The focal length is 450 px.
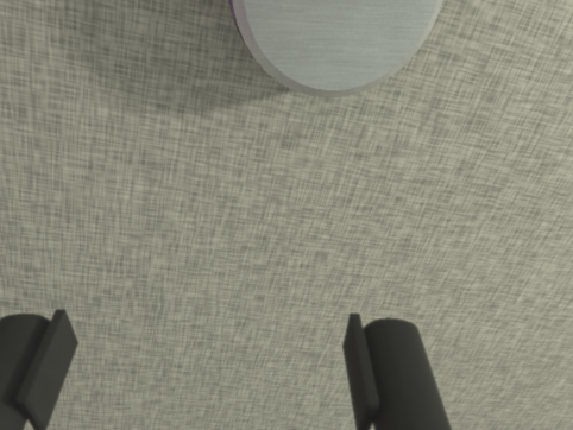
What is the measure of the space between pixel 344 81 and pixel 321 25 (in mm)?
24

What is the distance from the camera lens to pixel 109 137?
0.222m

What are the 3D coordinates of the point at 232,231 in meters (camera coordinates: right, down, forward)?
(-0.031, 0.009, 0.258)

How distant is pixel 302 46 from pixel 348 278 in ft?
0.498

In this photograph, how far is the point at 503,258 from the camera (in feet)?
0.985

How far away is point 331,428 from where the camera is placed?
0.354 meters

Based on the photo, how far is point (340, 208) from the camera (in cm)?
26.3

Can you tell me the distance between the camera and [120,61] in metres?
0.207

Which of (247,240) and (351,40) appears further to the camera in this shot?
(247,240)

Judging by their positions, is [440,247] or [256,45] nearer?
[256,45]

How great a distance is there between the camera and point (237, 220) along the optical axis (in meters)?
0.255

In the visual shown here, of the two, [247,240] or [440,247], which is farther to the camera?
[440,247]

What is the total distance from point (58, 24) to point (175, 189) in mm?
92

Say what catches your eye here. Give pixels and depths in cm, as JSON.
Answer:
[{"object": "can", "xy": [334, 13], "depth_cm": 18.1}]

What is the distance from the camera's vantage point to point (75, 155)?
0.223 metres

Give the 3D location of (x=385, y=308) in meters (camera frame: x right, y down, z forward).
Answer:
(0.066, 0.062, 0.304)

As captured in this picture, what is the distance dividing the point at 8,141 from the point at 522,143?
0.270 metres

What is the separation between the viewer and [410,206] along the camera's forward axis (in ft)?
0.886
